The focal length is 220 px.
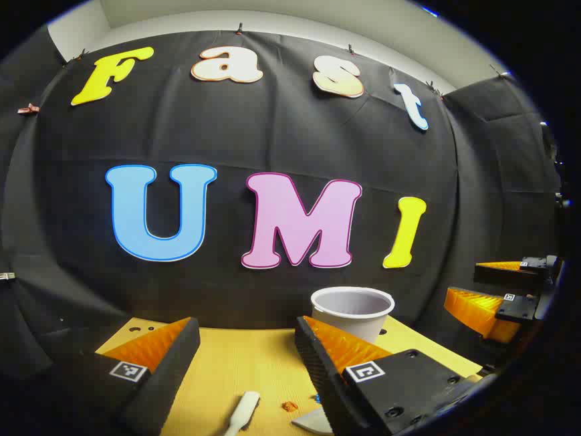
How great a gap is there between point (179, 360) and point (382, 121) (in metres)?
0.89

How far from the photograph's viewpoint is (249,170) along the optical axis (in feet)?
1.84

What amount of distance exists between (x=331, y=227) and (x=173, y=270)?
0.49m

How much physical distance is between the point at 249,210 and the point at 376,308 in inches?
19.07

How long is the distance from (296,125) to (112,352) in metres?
0.69

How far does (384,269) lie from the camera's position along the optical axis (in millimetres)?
709

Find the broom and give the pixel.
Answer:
[239, 416]

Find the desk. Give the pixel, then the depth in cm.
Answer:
[230,366], 44.6 cm

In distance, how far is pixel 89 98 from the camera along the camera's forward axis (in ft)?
1.24

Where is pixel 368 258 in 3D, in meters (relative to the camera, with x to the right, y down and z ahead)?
(0.271, 0.152, 0.691)

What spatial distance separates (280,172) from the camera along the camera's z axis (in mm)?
584

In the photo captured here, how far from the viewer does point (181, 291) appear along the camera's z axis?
555 mm

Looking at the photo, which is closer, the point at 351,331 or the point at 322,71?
the point at 351,331

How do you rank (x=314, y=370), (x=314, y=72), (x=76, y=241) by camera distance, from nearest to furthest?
(x=314, y=370) < (x=76, y=241) < (x=314, y=72)

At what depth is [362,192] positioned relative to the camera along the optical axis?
66.4 centimetres

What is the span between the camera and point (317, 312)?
47.5 cm

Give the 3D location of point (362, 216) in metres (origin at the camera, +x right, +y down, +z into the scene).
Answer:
(0.233, -0.005, 0.667)

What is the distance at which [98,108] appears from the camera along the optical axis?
0.41 m

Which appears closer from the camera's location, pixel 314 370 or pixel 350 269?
pixel 314 370
